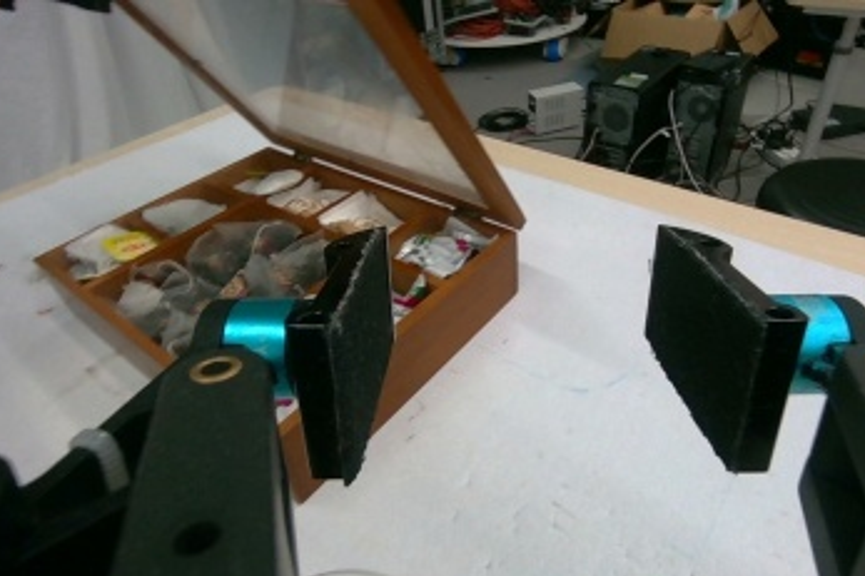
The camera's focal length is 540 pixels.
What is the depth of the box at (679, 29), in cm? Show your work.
Actual size: about 73.8 cm
Endpoints: (609, 29), (774, 29)
Size in the image = 774 - 609 = 165 px
Distance from the camera = focal length * actual size / size in the image = 540 * 73.8 / 165 = 241.5 cm
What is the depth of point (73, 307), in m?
0.38
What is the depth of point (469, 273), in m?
0.32
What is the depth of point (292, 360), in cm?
7.6
